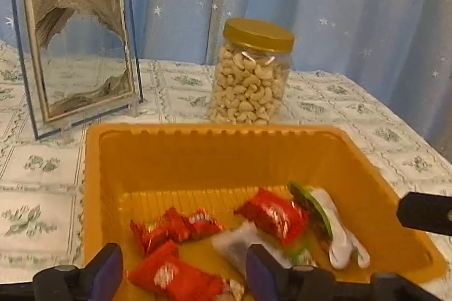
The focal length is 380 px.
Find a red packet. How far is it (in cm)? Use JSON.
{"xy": [278, 217], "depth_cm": 32.8}
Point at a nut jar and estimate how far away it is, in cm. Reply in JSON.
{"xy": [250, 77], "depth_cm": 46.0}
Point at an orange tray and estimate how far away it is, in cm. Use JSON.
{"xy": [140, 169], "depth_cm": 36.3}
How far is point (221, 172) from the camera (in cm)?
38.4
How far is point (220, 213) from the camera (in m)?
0.362
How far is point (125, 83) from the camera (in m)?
0.496
